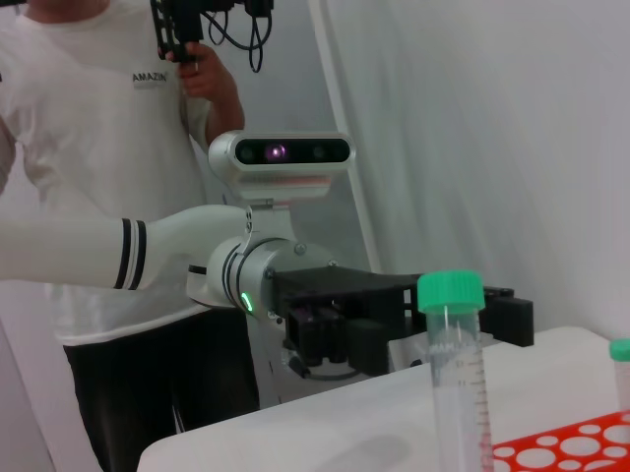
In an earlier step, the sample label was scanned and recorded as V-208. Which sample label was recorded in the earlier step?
V-208
I want to know how far point (319,452) is from the camera. No need to be exact.
56 centimeters.
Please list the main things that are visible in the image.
Robotic arm, camera, capped tubes, red rack, table, person
Tell me the distance between the camera and the person @ (109,118). No need to be exact.
Looks like 94 centimeters.
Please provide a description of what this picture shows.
A white robotic arm with a black gripper and a mounted camera is positioned near a clear, green-capped tube at a white table, while a person in a white T-shirt stands behind it.
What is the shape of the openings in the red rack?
Round
Work out how far point (181,296) is from the camera's viewpoint. No need to be exact.
That's 98 centimeters.
